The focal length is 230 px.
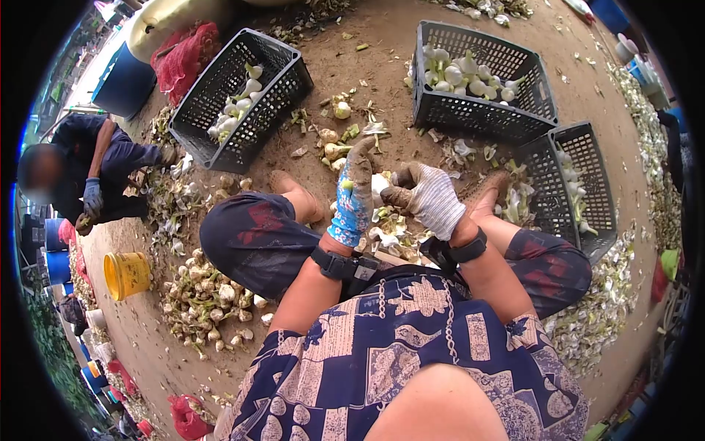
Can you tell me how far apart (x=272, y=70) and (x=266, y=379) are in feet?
2.992

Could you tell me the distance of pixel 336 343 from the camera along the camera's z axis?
0.711 feet

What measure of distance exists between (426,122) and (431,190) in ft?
1.553

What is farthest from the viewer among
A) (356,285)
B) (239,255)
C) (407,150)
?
(407,150)

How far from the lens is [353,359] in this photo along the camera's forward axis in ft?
0.641

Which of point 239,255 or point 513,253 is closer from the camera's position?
point 239,255

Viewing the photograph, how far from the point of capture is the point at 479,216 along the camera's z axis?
56.9 cm

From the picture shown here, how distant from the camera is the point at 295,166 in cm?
72.3

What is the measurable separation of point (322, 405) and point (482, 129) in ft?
2.563

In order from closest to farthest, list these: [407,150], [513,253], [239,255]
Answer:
1. [239,255]
2. [513,253]
3. [407,150]

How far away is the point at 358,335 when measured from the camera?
0.226m

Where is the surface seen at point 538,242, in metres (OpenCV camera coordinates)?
(0.440, 0.047, 0.411)

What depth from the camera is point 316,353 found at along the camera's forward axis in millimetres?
219

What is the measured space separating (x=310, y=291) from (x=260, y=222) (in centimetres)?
12.9

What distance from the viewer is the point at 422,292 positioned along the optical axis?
0.298 meters

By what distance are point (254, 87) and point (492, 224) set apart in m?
0.880

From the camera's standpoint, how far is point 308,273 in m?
0.323

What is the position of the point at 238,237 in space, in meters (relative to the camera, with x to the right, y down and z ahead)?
(-0.168, 0.021, 0.293)

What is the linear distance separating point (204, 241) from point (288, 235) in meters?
0.138

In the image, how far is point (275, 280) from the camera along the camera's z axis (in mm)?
322

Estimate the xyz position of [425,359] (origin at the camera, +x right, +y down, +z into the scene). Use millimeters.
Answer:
(69, 136, 188)

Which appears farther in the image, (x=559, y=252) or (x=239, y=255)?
(x=559, y=252)

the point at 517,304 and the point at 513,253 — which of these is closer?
the point at 517,304
